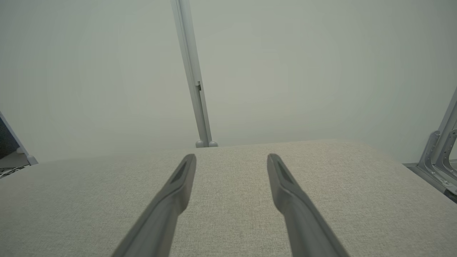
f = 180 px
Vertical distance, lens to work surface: 21.1 cm.
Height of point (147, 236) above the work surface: 16.1 cm.
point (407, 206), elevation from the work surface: 0.0 cm.
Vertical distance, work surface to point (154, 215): 16.1 cm.
